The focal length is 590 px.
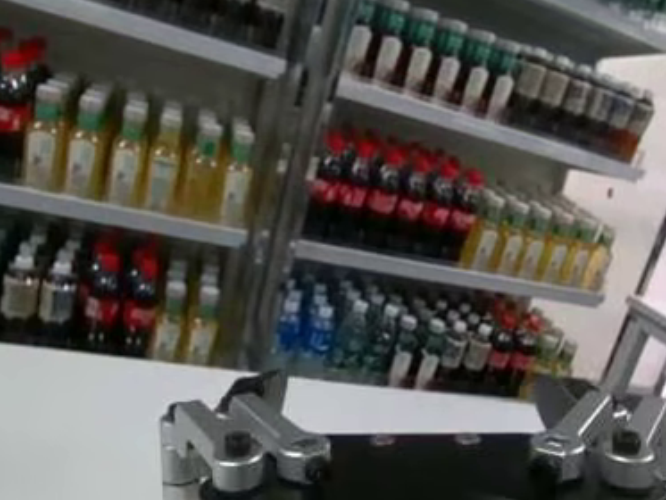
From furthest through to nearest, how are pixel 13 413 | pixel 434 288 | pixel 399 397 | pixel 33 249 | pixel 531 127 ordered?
pixel 434 288, pixel 531 127, pixel 33 249, pixel 399 397, pixel 13 413

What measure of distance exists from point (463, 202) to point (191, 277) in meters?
0.663

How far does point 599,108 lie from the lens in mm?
1423

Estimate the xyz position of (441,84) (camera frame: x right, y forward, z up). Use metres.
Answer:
(0.248, 1.306, 0.372)

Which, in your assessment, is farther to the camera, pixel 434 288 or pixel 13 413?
pixel 434 288

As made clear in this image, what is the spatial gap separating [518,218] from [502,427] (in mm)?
907

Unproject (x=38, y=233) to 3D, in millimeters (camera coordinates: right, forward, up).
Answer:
(-630, 1313, 37)

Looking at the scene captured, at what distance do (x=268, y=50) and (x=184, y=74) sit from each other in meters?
0.304

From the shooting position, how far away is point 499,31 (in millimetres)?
1592

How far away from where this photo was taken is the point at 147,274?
123.3cm

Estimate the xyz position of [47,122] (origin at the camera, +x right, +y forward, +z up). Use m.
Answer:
(-0.520, 1.111, 0.234)

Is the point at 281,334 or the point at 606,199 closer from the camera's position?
the point at 281,334

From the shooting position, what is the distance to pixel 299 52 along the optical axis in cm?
111.0

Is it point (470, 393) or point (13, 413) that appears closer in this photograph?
point (13, 413)

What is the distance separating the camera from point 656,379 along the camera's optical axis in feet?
8.663

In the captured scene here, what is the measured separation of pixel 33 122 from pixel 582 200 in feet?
4.978

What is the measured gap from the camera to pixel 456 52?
4.249 feet

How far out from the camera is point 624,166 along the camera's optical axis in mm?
1466

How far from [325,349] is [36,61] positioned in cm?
84.8

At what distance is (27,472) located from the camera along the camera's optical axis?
0.389 meters

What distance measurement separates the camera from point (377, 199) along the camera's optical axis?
132.3cm

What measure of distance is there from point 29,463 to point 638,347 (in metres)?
1.363

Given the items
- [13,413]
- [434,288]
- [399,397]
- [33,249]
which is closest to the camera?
[13,413]
